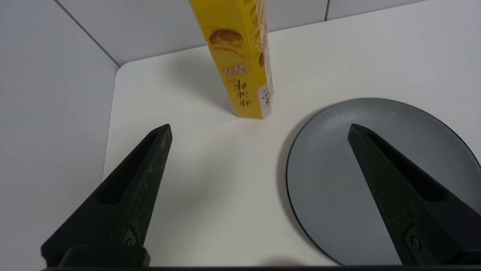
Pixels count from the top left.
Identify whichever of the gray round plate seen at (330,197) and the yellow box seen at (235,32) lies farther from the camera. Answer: the gray round plate
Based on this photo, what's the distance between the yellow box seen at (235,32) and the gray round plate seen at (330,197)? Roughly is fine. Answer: 23 centimeters
